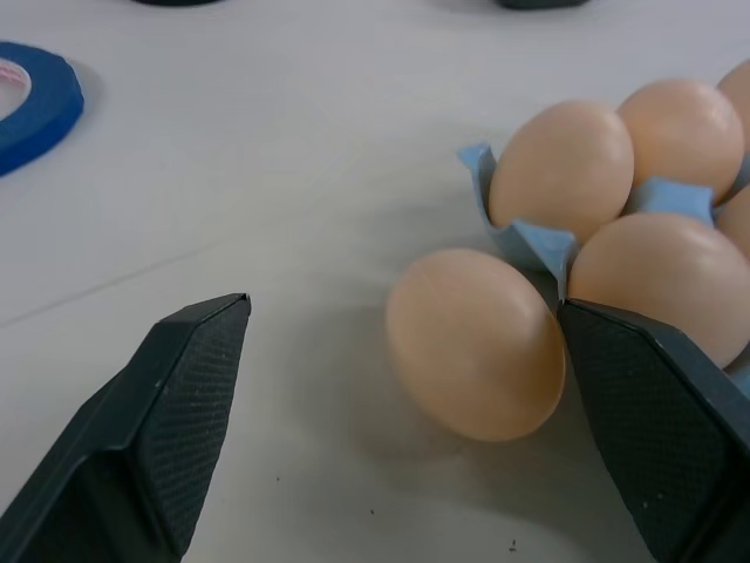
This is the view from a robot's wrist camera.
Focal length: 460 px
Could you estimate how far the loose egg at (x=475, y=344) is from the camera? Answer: 0.094 m
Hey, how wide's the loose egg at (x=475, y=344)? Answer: 0.046 m
